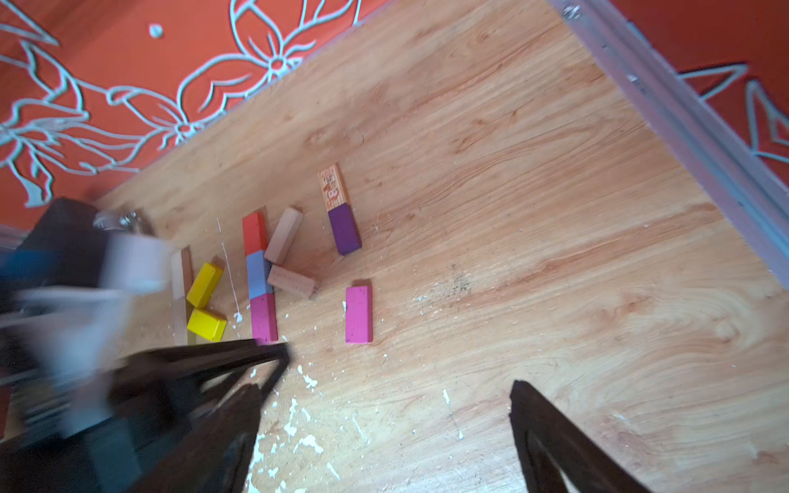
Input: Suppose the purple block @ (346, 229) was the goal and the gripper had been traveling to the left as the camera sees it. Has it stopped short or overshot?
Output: Stopped short
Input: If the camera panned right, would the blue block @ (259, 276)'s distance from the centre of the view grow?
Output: Yes
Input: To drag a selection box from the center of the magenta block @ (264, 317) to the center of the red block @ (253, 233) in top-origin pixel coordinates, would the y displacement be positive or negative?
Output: Negative
